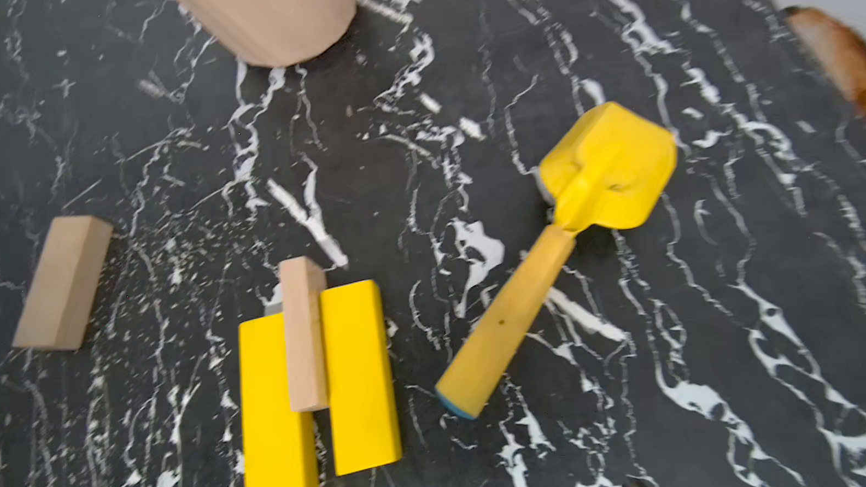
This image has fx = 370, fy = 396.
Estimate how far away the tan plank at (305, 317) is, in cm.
18.3
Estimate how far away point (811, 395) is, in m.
0.19
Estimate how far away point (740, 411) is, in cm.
19.1
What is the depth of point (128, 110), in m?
0.27
